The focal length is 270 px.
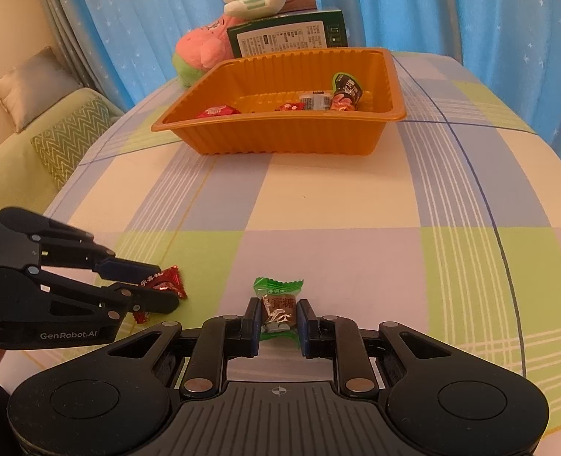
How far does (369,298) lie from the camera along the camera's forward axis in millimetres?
173

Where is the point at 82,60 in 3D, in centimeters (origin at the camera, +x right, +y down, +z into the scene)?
(-103.6, -90.0, 97.2)

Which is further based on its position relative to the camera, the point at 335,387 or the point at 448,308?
the point at 448,308

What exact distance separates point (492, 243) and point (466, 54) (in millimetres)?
663

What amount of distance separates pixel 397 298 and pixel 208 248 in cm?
15.6

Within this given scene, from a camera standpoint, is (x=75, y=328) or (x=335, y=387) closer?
(x=335, y=387)

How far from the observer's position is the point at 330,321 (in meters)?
0.095

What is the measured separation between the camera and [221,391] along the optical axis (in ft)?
0.178

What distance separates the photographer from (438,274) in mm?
172

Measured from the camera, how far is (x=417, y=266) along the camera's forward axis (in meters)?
0.180

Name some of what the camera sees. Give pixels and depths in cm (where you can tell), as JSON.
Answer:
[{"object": "orange tray", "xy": [279, 136], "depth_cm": 27.2}, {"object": "checked tablecloth", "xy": [353, 206], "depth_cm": 22.9}, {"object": "red candy", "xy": [167, 281], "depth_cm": 19.9}, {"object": "cushion", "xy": [25, 87]}, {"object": "green-wrapped brown candy", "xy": [278, 305], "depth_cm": 13.7}, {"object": "green box", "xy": [290, 35], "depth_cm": 38.9}]

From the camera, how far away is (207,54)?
452 millimetres

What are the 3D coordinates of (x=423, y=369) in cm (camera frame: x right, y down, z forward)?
(3.7, 3.6, 5.7)

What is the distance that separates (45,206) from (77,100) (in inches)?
21.45

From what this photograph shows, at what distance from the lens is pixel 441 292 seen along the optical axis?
162 millimetres

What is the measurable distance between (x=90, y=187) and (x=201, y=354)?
423mm

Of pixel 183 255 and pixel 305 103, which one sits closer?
pixel 183 255

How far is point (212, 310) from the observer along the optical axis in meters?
0.190
